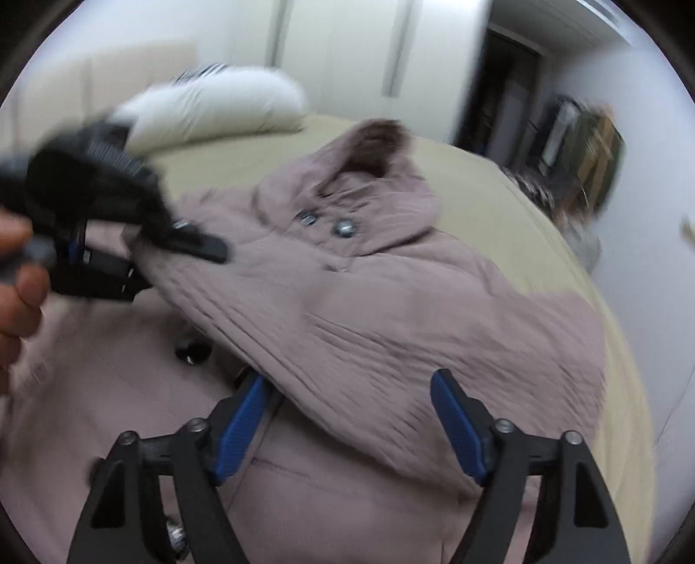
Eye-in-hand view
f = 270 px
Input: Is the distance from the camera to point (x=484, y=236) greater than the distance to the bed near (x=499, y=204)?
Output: No
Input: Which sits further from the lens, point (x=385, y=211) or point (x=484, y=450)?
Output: Point (x=385, y=211)
